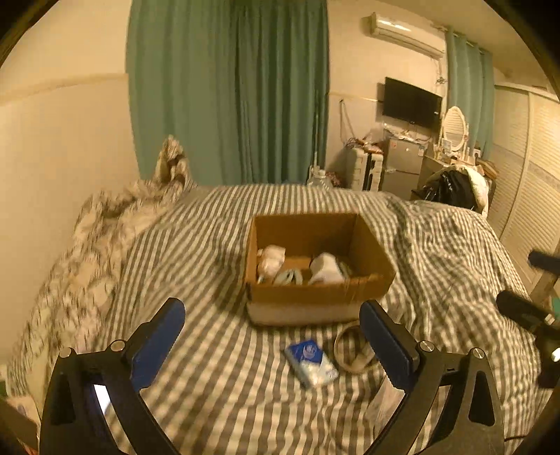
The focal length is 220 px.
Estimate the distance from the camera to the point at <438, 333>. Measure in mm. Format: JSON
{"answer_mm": 240}
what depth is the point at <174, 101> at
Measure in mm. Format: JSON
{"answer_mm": 880}
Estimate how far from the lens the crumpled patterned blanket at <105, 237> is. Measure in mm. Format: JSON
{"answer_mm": 432}
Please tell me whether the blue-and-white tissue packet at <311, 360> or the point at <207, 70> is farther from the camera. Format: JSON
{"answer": "point at <207, 70>"}
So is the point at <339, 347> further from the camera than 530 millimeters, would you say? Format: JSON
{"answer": false}
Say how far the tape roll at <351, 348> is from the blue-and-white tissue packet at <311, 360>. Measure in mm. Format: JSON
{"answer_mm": 77}
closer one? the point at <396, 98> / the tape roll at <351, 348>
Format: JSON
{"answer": "tape roll at <351, 348>"}
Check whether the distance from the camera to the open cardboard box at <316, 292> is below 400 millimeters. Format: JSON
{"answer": true}
